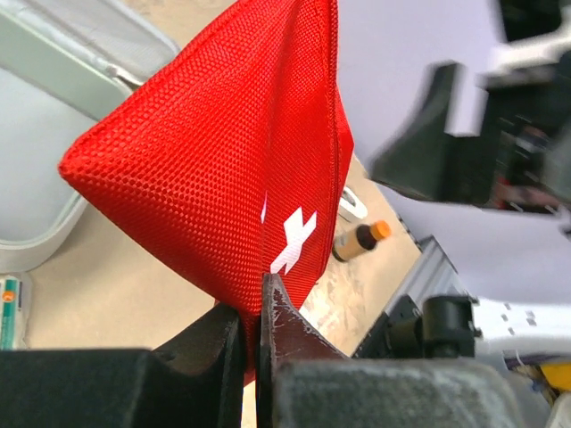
### how far behind pixel (280,286), depth-wise, is pixel (462,265)?
by 68.7 centimeters

### What's the depth of pixel (469,41) in this frame?
The camera is 64.1 centimeters from pixel (469,41).

### Checking: how far is pixel (326,92) from my camera right now?
Roughly 14.5 centimeters.

